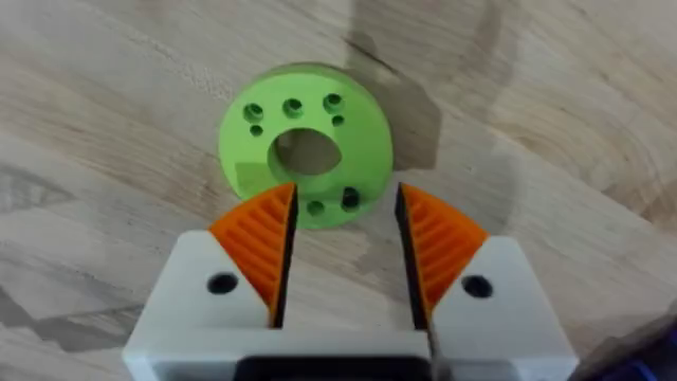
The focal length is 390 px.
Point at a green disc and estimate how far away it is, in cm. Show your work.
Pixel: (304, 95)
Opposite edges: (231, 105), (387, 182)
Span in the image = sqrt((387 - 231)^2 + (182 - 105)^2) = 174 px
Physical span ≈ 8.7 cm
Depth = focal length * physical span / span in the image = 390 * 8.7 / 174 = 19.5 cm
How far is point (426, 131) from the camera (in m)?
0.208
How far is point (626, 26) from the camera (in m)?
0.178
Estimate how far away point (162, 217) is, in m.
0.245
